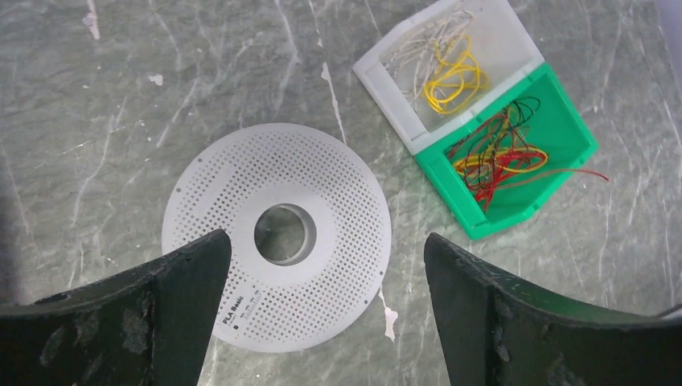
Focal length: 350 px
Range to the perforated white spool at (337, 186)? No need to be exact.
Approx. 13 inches
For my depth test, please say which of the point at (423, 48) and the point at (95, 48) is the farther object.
The point at (423, 48)
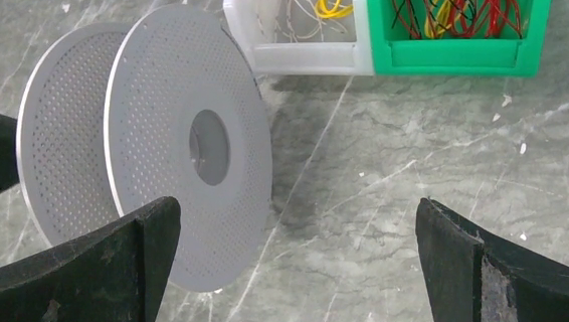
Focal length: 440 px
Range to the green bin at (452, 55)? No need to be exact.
Approx. 12 inches
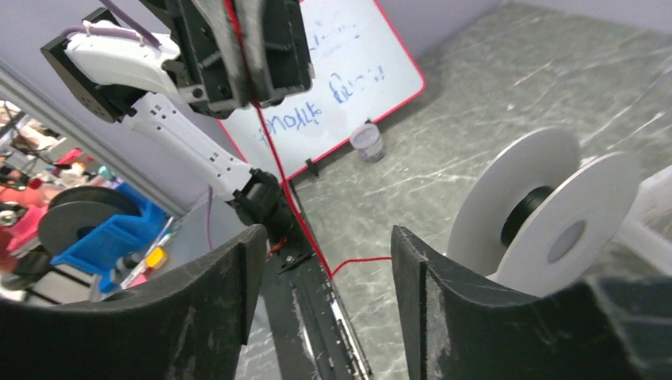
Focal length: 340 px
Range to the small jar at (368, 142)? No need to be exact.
Approx. 26 inches
